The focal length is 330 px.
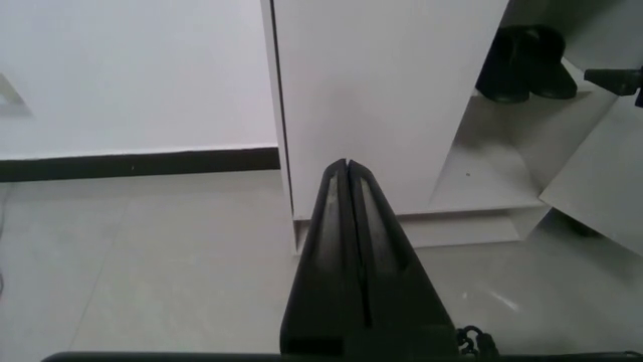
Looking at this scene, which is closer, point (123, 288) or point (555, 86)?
point (555, 86)

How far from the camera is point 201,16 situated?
502 mm

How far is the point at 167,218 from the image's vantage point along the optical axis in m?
0.651

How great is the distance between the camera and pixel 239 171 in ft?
2.351

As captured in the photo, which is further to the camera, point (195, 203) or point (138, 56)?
point (195, 203)

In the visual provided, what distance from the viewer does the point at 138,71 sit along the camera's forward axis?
1.821 ft

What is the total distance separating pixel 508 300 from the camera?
575 millimetres

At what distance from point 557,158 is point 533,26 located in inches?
7.98

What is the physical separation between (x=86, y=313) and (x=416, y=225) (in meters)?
0.606

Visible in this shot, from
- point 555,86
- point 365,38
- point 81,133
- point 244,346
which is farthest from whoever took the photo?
point 81,133

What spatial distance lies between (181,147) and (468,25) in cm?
56.0

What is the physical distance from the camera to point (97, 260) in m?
0.599

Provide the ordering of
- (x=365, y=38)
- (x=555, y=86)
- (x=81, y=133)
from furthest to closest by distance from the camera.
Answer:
(x=81, y=133) > (x=555, y=86) > (x=365, y=38)

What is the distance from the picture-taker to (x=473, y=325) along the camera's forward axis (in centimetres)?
54.9

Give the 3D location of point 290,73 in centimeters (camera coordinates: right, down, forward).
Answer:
(-2.7, -11.2, 32.9)

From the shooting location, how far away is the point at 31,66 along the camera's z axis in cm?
53.8

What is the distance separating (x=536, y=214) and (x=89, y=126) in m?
0.847

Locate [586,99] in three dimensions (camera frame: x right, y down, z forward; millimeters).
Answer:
(372, -118, 442)

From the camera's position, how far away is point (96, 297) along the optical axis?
0.561m

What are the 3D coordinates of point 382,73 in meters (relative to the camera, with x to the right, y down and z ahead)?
(0.068, -0.116, 0.339)

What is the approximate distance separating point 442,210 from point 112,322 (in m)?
0.574

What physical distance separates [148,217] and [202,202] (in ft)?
0.354
